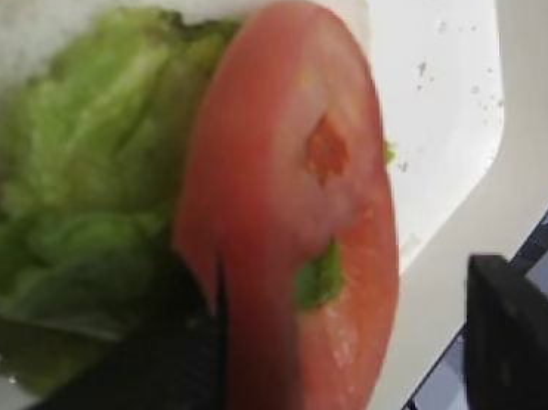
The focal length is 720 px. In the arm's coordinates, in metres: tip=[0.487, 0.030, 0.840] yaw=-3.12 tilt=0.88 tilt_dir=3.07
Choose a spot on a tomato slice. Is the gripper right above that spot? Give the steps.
Tomato slice: at (300, 248)
Going straight down, the gripper lands at: (359, 306)
Offset right in the picture ≈ -0.012 m
Offset up in the picture ≈ 0.017 m
Picture right, in the arm's axes = (cos(yaw), sin(yaw)) = (cos(-3.12), sin(-3.12)) = (-1.000, -0.022)
Picture up, in the arm's axes = (-sin(yaw), cos(yaw)) = (0.022, -1.000)
Move = offset right × picture right + offset up × picture up = -0.012 × (-1.000, -0.022) + 0.017 × (0.022, -1.000) = (0.012, -0.017) m
Target = tip + move = (0.487, 0.030) + (0.012, -0.017) = (0.499, 0.013) m
Distance to move = √(0.012² + (-0.017)²) = 0.021 m
Lined up (within 0.02 m)? 0.021 ≥ 0.02, so no
